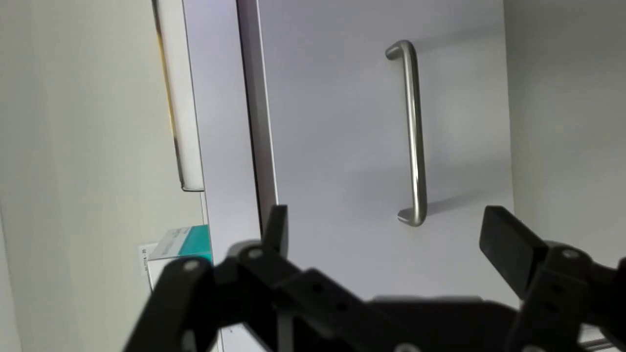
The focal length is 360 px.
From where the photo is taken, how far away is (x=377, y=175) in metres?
0.223

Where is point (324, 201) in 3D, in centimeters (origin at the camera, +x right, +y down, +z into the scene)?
(0.5, 1.4, 21.9)

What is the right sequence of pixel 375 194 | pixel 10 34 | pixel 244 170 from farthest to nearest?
pixel 10 34, pixel 244 170, pixel 375 194

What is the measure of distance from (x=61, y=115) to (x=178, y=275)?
82.8cm

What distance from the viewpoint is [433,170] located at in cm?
22.8

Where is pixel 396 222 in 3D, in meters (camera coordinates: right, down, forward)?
(0.051, 0.028, 0.226)

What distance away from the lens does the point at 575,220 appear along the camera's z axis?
1.008ft

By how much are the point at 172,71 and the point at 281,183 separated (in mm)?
206

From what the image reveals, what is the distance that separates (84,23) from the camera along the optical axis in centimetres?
73.6

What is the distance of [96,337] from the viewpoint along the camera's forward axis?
2.622ft

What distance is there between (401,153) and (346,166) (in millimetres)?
36

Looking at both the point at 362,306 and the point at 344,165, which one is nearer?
the point at 362,306

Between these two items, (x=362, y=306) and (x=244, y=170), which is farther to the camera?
(x=244, y=170)

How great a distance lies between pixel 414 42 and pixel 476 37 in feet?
0.133

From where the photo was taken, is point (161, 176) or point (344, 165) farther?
point (161, 176)

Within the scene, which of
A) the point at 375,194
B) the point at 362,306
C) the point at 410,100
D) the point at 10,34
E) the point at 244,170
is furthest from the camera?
the point at 10,34

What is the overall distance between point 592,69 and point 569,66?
0.022 m

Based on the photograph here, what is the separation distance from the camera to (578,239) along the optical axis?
12.15 inches

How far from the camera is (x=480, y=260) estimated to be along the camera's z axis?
0.237 m

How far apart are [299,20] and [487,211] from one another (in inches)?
5.78

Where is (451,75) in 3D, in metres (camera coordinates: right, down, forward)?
(0.085, -0.064, 0.225)

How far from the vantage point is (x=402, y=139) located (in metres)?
0.223

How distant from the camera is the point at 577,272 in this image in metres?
0.105
